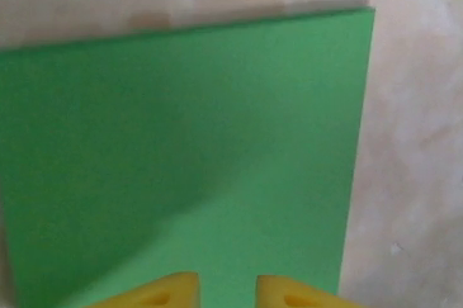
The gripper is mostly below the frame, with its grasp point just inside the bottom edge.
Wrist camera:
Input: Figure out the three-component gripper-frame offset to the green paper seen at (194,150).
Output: Left by 0.3 in, up by 0.7 in, forward by 1.0 in
